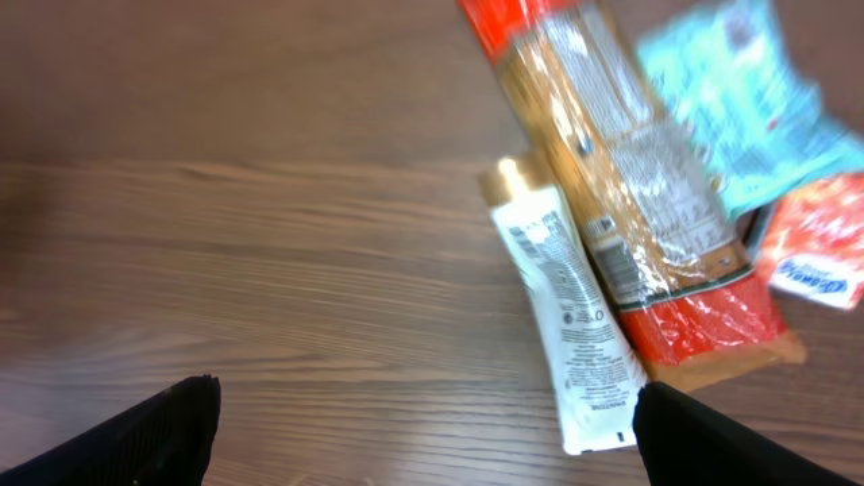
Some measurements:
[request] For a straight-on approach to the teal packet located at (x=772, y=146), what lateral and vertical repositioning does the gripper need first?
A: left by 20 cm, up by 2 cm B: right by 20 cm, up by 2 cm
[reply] B
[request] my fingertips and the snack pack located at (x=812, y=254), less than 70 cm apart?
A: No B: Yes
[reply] B
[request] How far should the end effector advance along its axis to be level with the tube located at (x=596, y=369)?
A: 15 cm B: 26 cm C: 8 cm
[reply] A
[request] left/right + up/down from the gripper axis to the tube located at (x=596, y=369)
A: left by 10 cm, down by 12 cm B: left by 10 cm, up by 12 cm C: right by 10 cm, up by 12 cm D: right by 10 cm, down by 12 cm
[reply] D
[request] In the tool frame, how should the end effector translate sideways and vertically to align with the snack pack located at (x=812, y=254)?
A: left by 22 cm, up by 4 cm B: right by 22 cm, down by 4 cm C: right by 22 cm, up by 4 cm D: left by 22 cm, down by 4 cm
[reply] B
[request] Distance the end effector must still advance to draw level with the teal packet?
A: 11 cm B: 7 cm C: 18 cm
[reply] C
